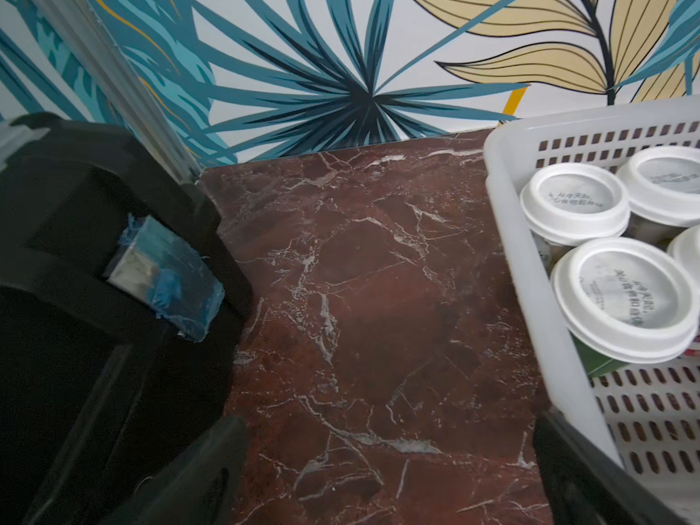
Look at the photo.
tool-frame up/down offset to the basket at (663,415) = down 9.1 cm
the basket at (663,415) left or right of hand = right
